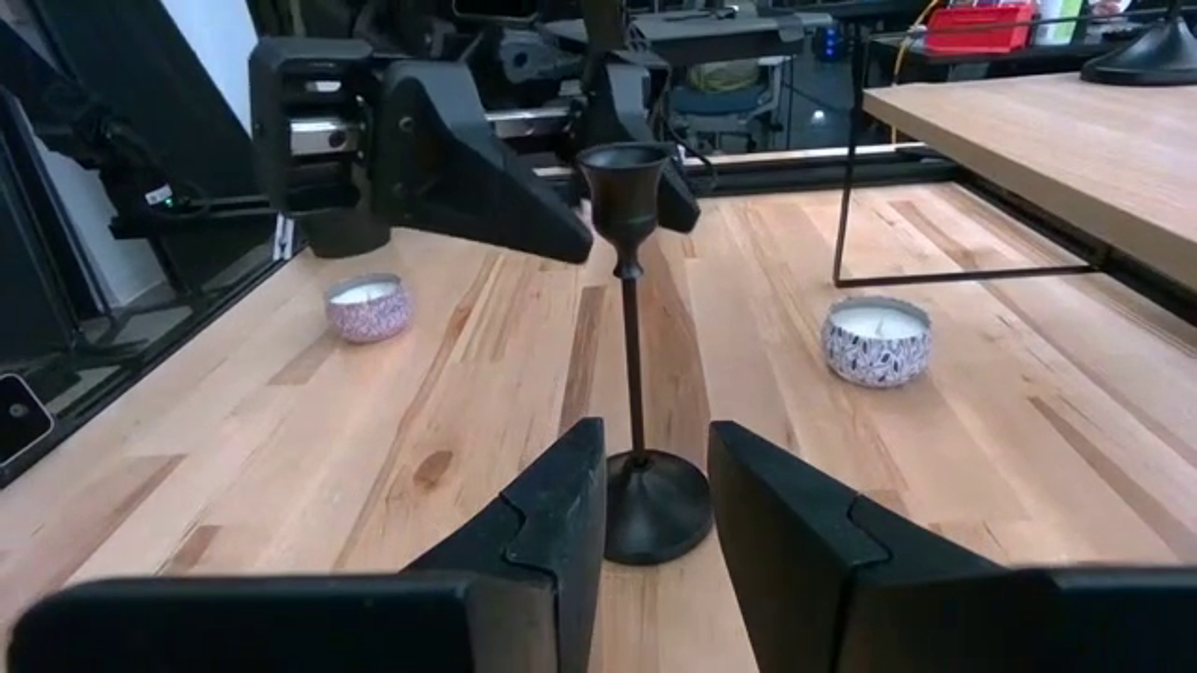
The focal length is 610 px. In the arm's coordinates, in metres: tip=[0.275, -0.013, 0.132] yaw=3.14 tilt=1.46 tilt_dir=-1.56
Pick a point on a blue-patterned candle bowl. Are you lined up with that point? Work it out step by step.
Blue-patterned candle bowl: at (874, 326)
Spot straight below the gripper: below the image
Gap right in the image ≈ 0.141 m
Gap up in the image ≈ 0.242 m
Image right, in the arm's axes = (cos(yaw), sin(yaw)) = (cos(3.14), sin(3.14)) = (-1.000, 0.002)
Image up, in the arm's axes = (-sin(yaw), cos(yaw)) = (-0.002, -1.000)
Move = gap right × image right + gap up × image up = 0.141 × (-1.000, 0.002) + 0.242 × (-0.002, -1.000) = (-0.141, -0.242) m
Goal = tip + move = (0.275, -0.013) + (-0.141, -0.242) = (0.134, -0.255) m
Distance to move = √((-0.141)² + (-0.242)²) = 0.280 m
Lined up (within 0.02 m)? 0.280 ≥ 0.02, so no
